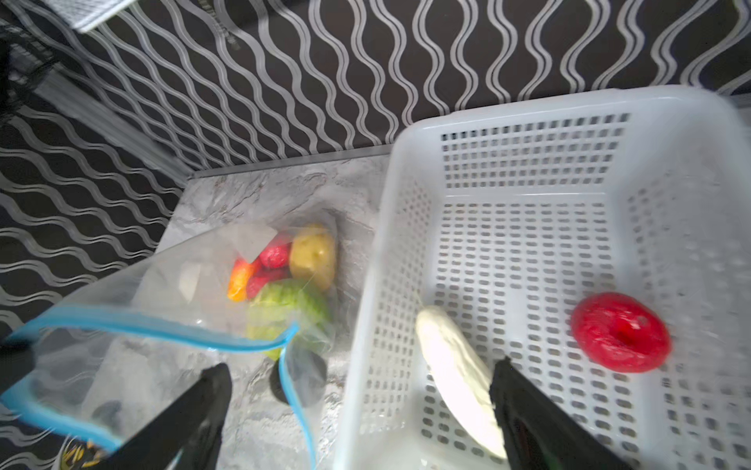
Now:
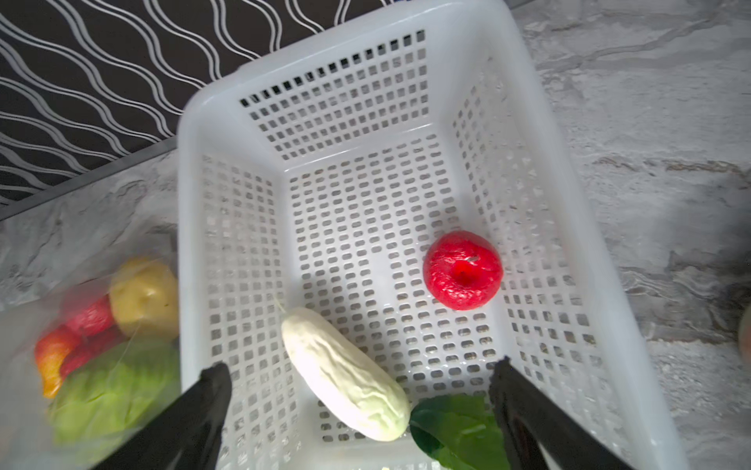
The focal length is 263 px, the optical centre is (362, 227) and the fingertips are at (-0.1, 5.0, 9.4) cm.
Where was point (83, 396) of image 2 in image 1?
[278, 300]
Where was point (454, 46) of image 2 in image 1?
[658, 131]
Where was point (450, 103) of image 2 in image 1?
[631, 179]
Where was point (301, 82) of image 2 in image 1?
[496, 132]
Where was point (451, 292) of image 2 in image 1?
[606, 344]
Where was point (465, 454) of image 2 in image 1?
out of view
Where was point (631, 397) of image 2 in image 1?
out of view
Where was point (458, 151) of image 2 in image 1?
[628, 224]
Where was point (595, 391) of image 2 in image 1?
out of view
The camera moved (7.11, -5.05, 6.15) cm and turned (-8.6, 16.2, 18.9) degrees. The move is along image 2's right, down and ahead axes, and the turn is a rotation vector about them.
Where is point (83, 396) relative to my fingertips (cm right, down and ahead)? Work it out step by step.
Same point in image 1: (278, 300)
Lens distortion: small
Corrected for the turn = (278, 300) rotated by (8.6, -16.2, -18.9) degrees = (218, 304)
Shift in x = 218 - 83 = 135 px
Pixels from centre = 218 - 362 = -144 px
Depth = (focal length · move right - pixels from centre · move ahead) / shift = (263 · 7.11 - (-144) · 6.15) / 135 = (1869.93 - (-885.6)) / 135 = 2755.53 / 135 = 20.4 cm
Right of the camera ≈ -21.7 cm
Down from the camera ≈ 12.4 cm
Offset = (right, down, depth) - fingertips = (-21.7, 12.4, 20.4) - (-0.1, 5.0, 9.4) = (-21.6, 7.4, 11.0) cm
Between the fingers? no
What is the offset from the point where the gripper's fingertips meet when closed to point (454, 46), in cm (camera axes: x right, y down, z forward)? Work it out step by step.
Same point in image 1: (658, 131)
Lens distortion: small
Corrected for the turn = (658, 131) rotated by (8.6, -16.2, -18.9) degrees = (502, 41)
Shift in x = 502 - 454 = 48 px
Pixels from centre = 502 - 362 = 140 px
Depth = (focal length · move right - pixels from centre · move ahead) / shift = (263 · 7.11 - 140 · 6.15) / 48 = (1869.93 - 861) / 48 = 1008.93 / 48 = 21.0 cm
Right of the camera ≈ 7.4 cm
Down from the camera ≈ -13.6 cm
Offset = (right, down, depth) - fingertips = (7.4, -13.6, 21.0) - (-0.1, 5.0, 9.4) = (7.5, -18.6, 11.6) cm
Between the fingers? no
